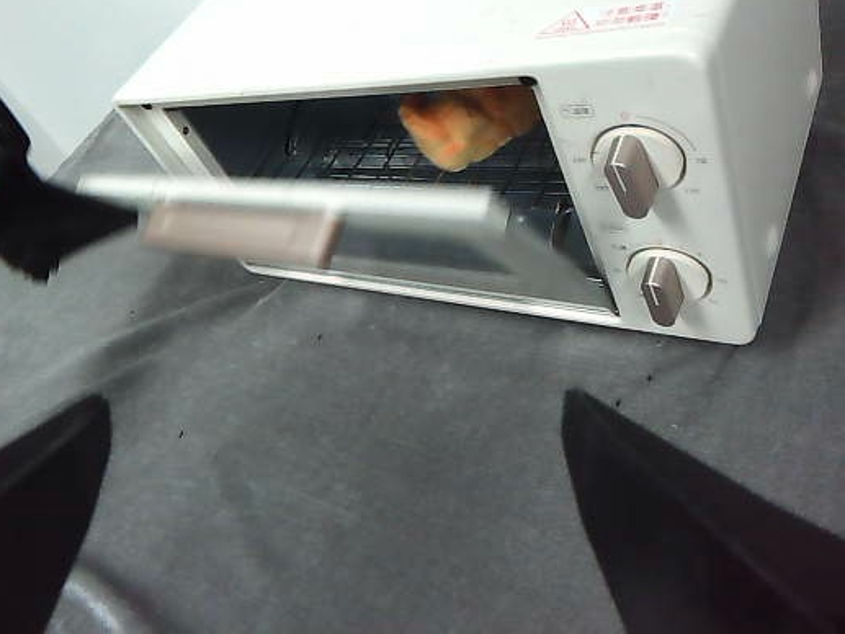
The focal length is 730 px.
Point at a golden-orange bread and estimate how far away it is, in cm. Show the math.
Location: (458, 126)
Endpoints: (411, 134), (534, 123)
Size in pixels = sqrt((534 - 411)^2 + (134 - 123)^2) = 123 px
Physical size: about 6.4 cm
Depth = focal length * physical size / size in pixels = 730 * 6.4 / 123 = 38.0 cm
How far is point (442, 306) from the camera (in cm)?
50.4
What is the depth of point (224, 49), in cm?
45.2
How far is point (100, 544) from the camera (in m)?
0.490
